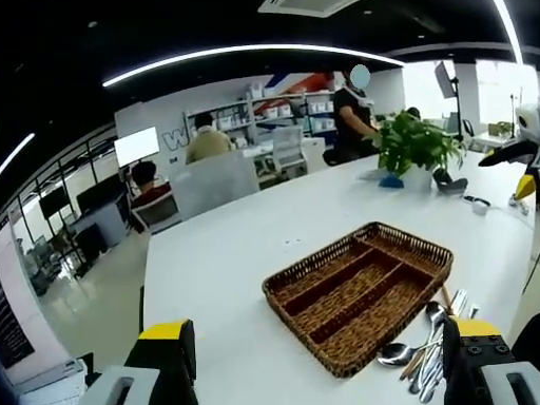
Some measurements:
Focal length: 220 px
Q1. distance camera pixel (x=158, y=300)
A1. ~21.0 inches

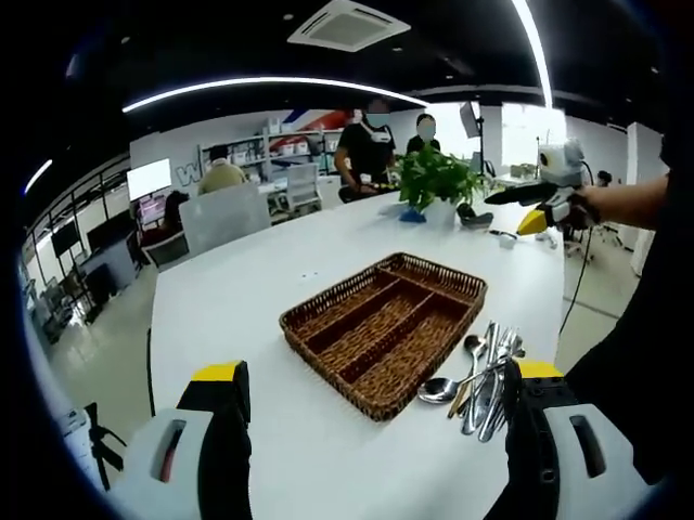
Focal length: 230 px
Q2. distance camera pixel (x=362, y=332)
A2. ~16.1 inches

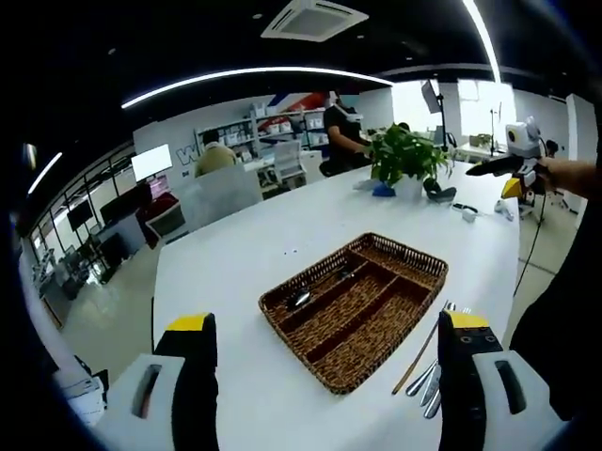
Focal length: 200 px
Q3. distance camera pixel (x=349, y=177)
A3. ~52.6 inches

